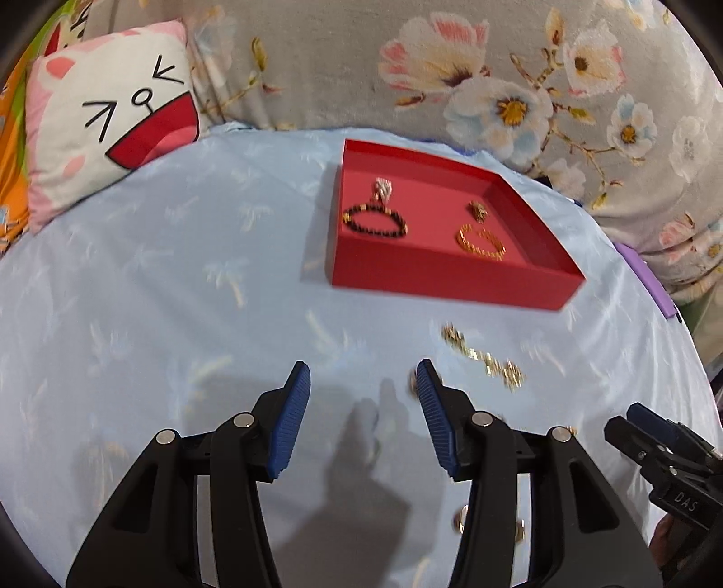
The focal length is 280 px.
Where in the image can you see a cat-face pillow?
[113, 118]

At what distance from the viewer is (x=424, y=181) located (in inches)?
14.89

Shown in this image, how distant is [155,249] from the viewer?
19.7 cm

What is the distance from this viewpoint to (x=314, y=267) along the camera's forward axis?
21.8 cm

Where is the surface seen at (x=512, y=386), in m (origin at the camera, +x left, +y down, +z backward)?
(-0.108, 0.066, -0.170)

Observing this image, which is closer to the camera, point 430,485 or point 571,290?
point 430,485

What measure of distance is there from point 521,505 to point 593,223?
0.59 metres

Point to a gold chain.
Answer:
(484, 358)

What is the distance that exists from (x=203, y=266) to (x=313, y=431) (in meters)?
0.15

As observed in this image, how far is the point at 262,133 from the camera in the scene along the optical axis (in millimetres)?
397

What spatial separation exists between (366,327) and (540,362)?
0.485ft

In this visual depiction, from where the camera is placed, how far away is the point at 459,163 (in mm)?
357

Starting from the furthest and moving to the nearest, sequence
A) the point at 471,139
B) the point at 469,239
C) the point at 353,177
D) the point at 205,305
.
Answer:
the point at 471,139
the point at 353,177
the point at 469,239
the point at 205,305

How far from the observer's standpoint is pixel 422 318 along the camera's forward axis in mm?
202

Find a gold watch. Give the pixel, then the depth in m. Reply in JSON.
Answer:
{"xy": [478, 211], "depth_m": 0.331}

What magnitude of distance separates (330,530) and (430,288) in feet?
0.57

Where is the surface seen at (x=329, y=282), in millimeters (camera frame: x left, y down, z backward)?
(25, -9, -210)

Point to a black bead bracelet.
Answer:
(375,220)

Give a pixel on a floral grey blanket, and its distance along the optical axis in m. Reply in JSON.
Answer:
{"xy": [452, 68], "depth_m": 0.342}

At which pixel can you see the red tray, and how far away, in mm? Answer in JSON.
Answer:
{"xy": [452, 281], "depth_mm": 202}

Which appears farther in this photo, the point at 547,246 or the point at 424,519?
the point at 547,246

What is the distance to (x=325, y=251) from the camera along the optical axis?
0.23 metres

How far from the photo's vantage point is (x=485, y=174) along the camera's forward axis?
1.204ft
